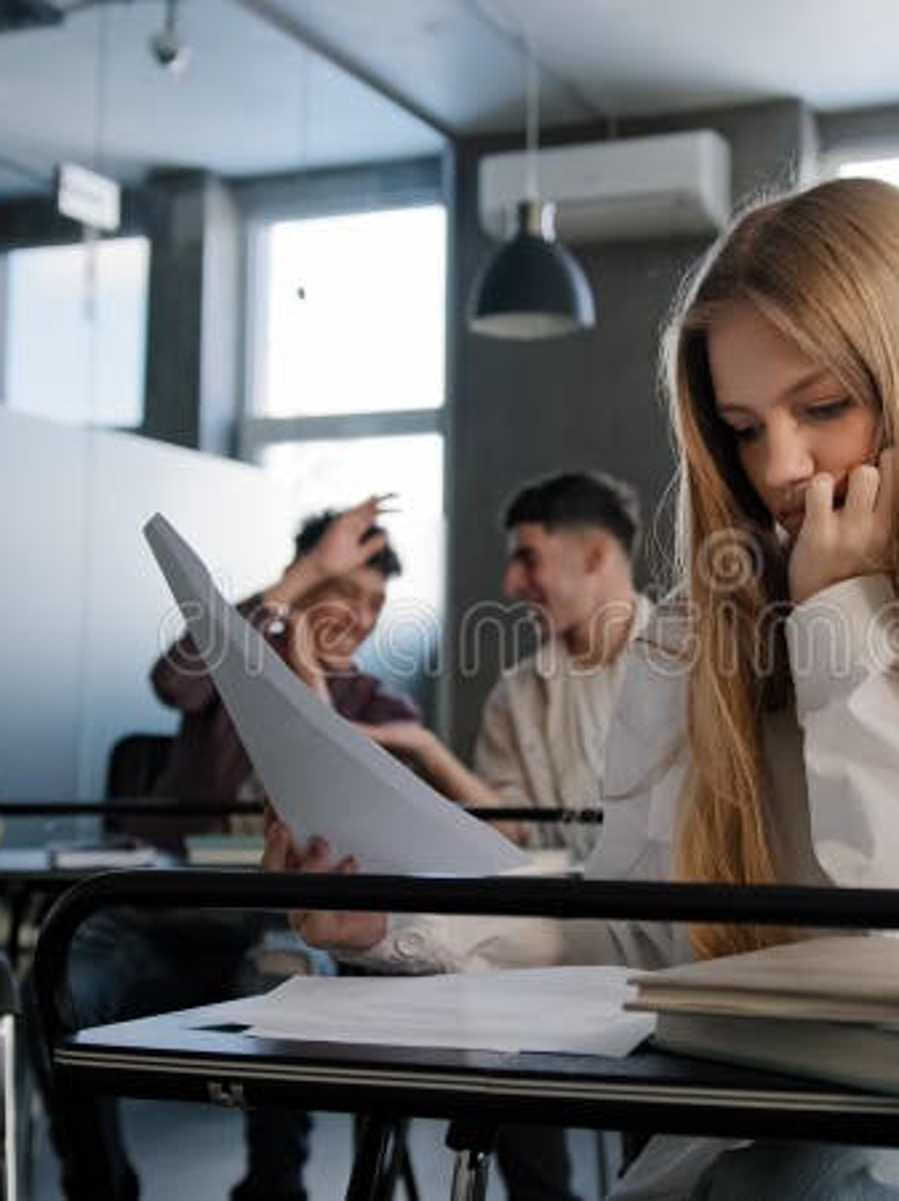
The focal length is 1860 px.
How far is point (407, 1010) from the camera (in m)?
0.958
